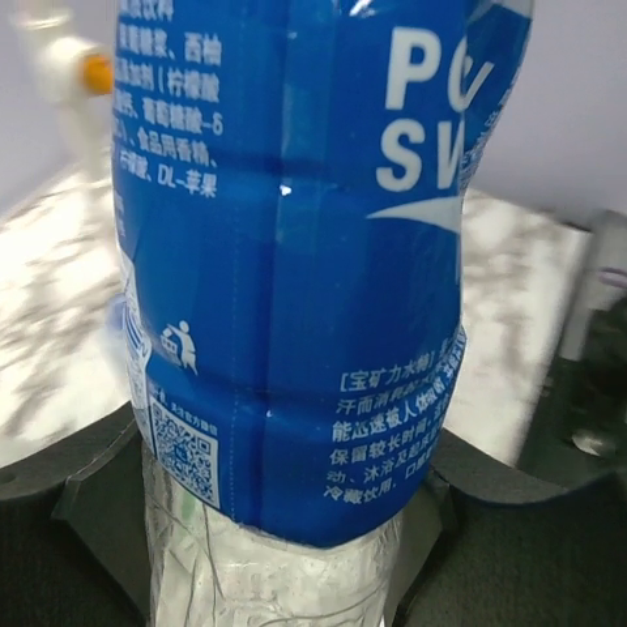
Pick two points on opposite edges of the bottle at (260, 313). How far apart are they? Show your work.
True span ≈ 5.0 cm
Opposite edges: (124, 313), (460, 313)
Span in pixels = 460 − 124 = 336 px
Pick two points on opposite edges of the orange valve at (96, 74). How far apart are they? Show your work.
True span ≈ 2.9 cm
Opposite edges: (96, 54), (96, 94)
Span in pixels = 94 − 54 = 40 px
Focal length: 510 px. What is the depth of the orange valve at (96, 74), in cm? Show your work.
Depth = focal length × true span / span in pixels = 510 × 2.9 / 40 = 37.0 cm
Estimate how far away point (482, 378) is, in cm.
58.8
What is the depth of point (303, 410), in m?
0.07
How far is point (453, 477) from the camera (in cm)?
7.7
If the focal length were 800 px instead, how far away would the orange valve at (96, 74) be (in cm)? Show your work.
Depth = focal length × true span / span in pixels = 800 × 2.9 / 40 = 58.0 cm
